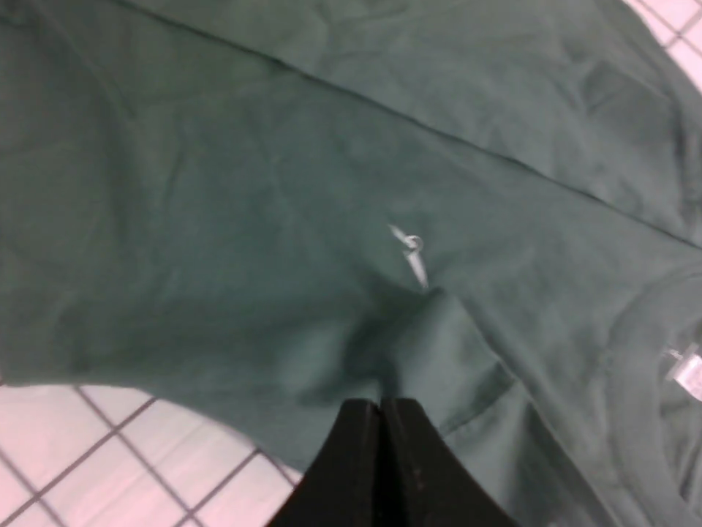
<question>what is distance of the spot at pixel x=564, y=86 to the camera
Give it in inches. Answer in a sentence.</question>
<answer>In this image, the depth of the spot at pixel x=564, y=86 is roughly 16.3 in.</answer>
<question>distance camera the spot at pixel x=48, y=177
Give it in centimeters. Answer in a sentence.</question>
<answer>The spot at pixel x=48, y=177 sits 32.8 cm from the camera.</answer>
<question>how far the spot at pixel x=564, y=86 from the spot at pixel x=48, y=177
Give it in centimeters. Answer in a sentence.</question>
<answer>The Euclidean distance from the spot at pixel x=564, y=86 to the spot at pixel x=48, y=177 measures 30.1 cm.</answer>
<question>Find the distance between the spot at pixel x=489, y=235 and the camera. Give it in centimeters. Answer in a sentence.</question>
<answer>The spot at pixel x=489, y=235 lies at roughly 36.5 cm from the camera.</answer>
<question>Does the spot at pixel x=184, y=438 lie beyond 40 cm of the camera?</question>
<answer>No</answer>
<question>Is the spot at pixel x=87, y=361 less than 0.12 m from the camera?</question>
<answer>No</answer>
